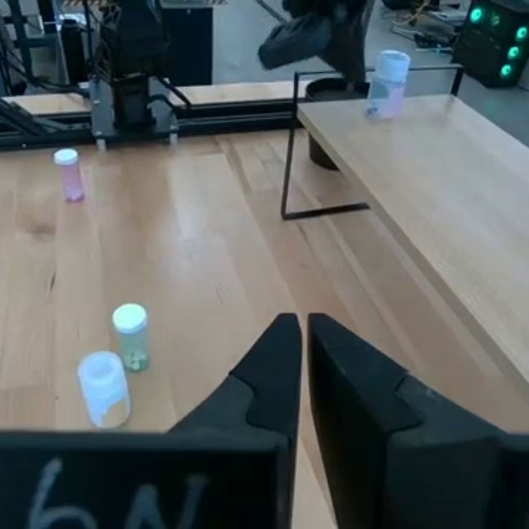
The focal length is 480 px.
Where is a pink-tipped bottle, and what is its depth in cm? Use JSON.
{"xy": [66, 156], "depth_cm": 56.7}
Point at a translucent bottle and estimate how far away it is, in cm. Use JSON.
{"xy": [128, 318], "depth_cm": 38.5}
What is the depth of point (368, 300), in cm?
50.4
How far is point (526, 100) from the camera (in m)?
3.282
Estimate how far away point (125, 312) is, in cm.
38.9
